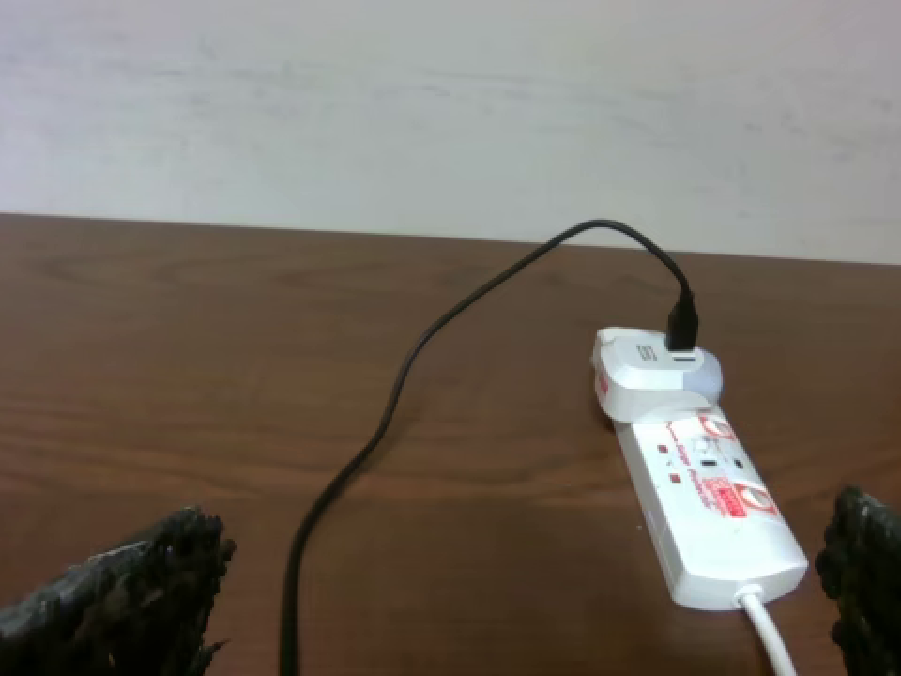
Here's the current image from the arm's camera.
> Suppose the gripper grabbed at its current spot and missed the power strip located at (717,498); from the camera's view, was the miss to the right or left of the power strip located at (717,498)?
Left.
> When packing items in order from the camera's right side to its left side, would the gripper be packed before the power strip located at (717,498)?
No.
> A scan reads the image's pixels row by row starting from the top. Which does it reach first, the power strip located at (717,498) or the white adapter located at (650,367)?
The white adapter.
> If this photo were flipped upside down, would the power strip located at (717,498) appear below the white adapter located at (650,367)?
No.
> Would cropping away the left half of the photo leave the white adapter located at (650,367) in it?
Yes.
